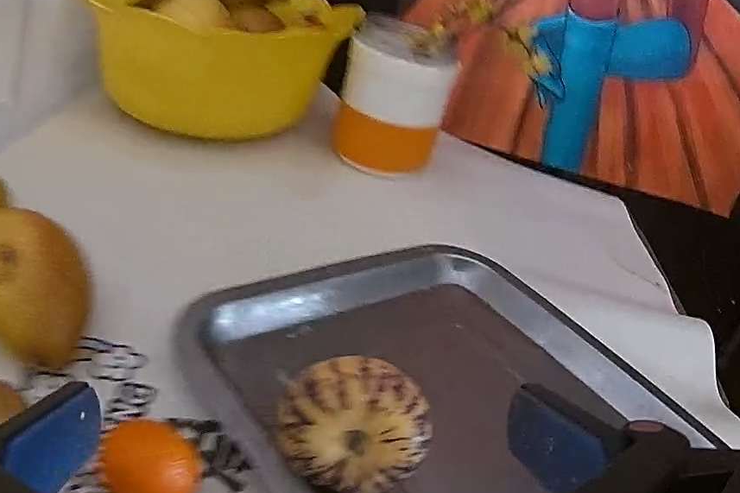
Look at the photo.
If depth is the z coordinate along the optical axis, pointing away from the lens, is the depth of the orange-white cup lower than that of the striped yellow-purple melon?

no

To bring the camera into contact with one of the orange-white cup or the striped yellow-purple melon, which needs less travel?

the striped yellow-purple melon

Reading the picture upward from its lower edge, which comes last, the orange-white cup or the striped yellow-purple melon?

the orange-white cup

